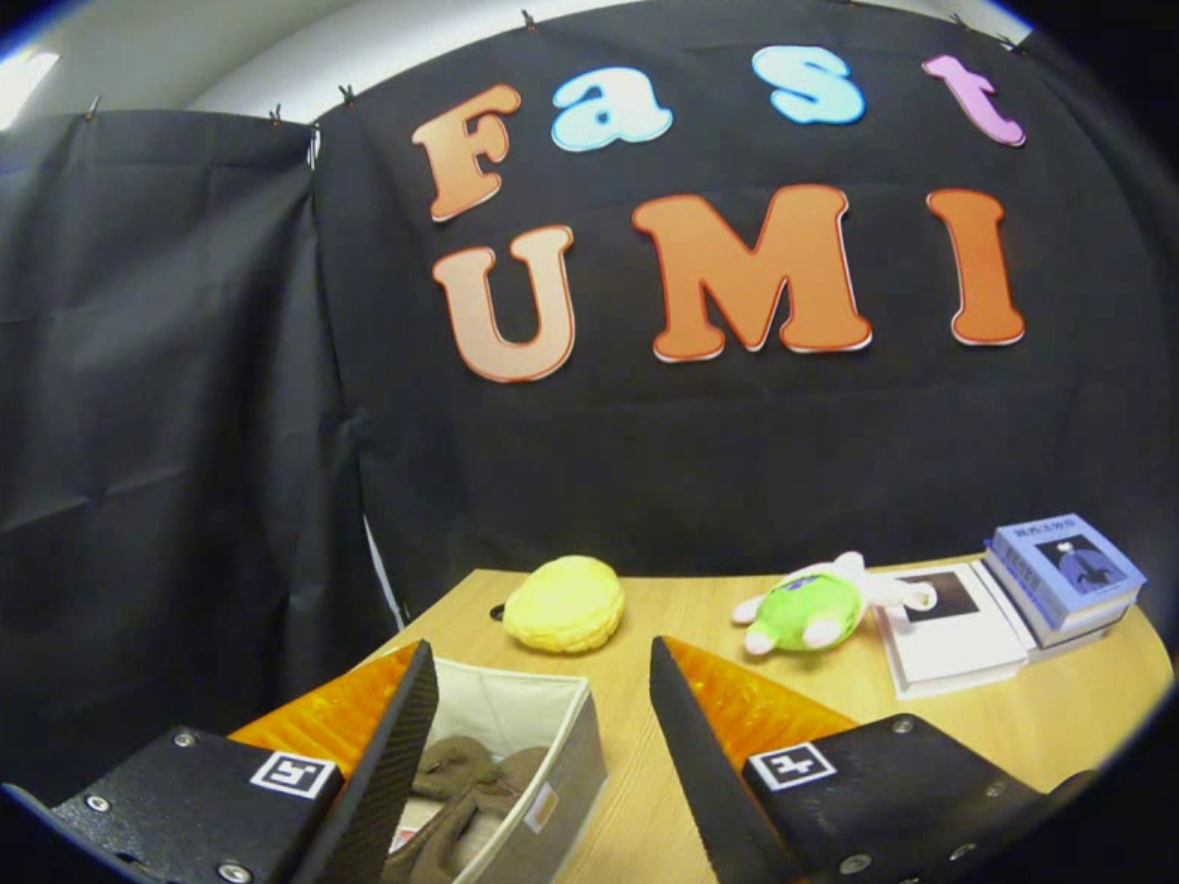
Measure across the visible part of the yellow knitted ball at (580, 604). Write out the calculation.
Real size ≈ 15.1 cm
Opposite edges: (504, 604), (623, 604)
Size in the image = 623 - 504 = 119 px
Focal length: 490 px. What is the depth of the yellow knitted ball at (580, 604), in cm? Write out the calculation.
Distance = focal length * real size / size in the image = 490 * 15.1 / 119 = 62.2 cm
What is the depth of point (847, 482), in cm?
70.1
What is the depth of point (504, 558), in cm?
105.4
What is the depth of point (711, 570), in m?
0.84
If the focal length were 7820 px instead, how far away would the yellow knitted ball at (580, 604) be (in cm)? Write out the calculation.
Distance = focal length * real size / size in the image = 7820 * 15.1 / 119 = 992.3 cm
